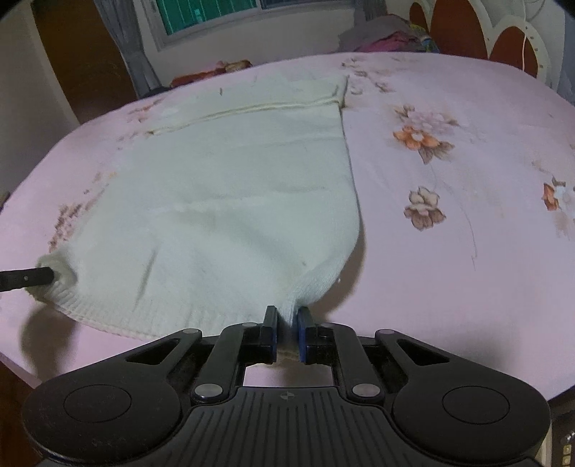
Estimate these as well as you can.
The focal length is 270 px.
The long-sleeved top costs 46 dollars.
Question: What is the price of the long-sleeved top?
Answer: 46 dollars

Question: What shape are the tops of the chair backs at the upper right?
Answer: The tops of the chair backs are rounded.

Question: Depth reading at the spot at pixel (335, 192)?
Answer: 25 cm

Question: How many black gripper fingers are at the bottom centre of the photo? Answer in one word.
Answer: Two

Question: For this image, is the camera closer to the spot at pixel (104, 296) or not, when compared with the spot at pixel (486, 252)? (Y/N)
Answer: N

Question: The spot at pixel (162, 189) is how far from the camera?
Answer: 31 cm

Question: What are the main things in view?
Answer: White garment, pink flowered cloth, chairs, curtain, black gripper

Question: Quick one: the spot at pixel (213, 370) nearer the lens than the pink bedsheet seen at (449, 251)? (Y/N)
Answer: Y

